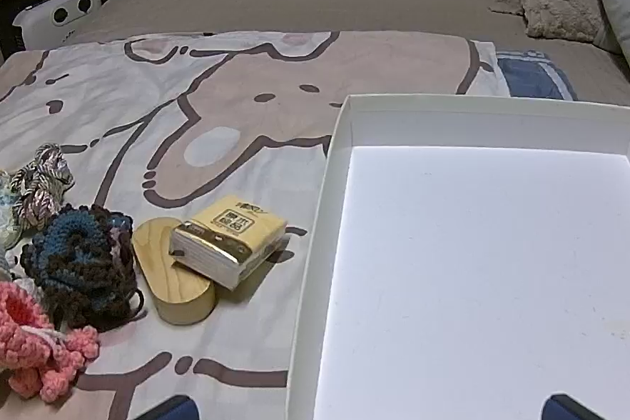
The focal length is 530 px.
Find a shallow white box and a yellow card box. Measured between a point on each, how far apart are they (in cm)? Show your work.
Shallow white box: pixel (499, 253), depth ≈ 36.1 cm
Yellow card box: pixel (234, 234), depth ≈ 33.3 cm
Offset in the image plane ≈ 17.8 cm
Depth offset = 36.1 − 33.3 = 2.8 cm
Distance = √(offset in the image plane² + depth offset²) = √(17.8² + 2.8²) = 18.0 cm
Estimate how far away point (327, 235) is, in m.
0.35
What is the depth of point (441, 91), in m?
0.52
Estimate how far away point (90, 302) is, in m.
0.30
